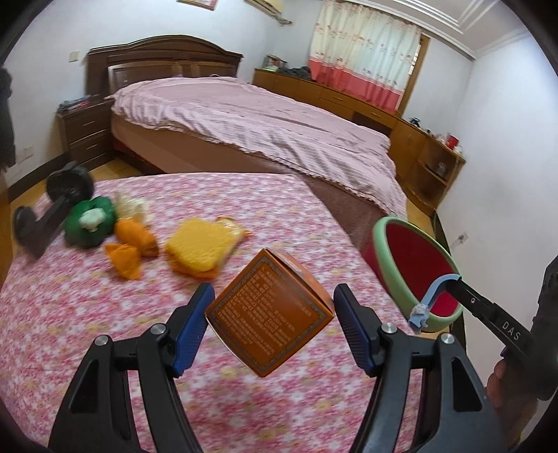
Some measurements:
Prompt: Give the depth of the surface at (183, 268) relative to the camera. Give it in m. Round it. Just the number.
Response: 0.22

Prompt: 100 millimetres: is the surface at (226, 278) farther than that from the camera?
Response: yes

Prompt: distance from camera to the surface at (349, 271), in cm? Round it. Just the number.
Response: 28

